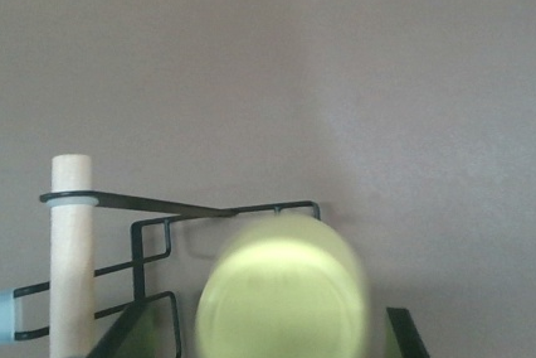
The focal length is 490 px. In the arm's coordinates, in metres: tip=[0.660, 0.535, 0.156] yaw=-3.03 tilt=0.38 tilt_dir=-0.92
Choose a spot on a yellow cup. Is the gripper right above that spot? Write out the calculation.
Yellow cup: pixel (279, 323)
Where the gripper would land: (271, 325)
Offset right in the picture ≈ 0.004 m
Offset up in the picture ≈ 0.001 m
Picture right, in the arm's axes = (cos(yaw), sin(yaw)) = (cos(-3.03), sin(-3.03)) = (-0.994, -0.111)
Picture up, in the arm's axes = (-sin(yaw), cos(yaw)) = (0.111, -0.994)
Move = offset right × picture right + offset up × picture up = 0.004 × (-0.994, -0.111) + 0.001 × (0.111, -0.994) = (-0.004, -0.001) m
New position = tip + move = (0.660, 0.535) + (-0.004, -0.001) = (0.656, 0.534) m
Distance to move = √((-0.004)² + (-0.001)²) = 0.004 m
Lined up (within 0.02 m)? 0.004 < 0.02, so yes
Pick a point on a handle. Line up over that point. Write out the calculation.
Handle: pixel (69, 246)
Where the gripper would land: (271, 325)
Offset right in the picture ≈ -0.064 m
Offset up in the picture ≈ 0.026 m
Picture right, in the arm's axes = (cos(yaw), sin(yaw)) = (cos(-3.03), sin(-3.03)) = (-0.994, -0.111)
Picture up, in the arm's axes = (-sin(yaw), cos(yaw)) = (0.111, -0.994)
Move = offset right × picture right + offset up × picture up = -0.064 × (-0.994, -0.111) + 0.026 × (0.111, -0.994) = (0.067, -0.019) m
New position = tip + move = (0.660, 0.535) + (0.067, -0.019) = (0.727, 0.516) m
Distance to move = √(0.067² + (-0.019)²) = 0.070 m
Lined up already (within 0.02 m)? 0.070 ≥ 0.02, so no
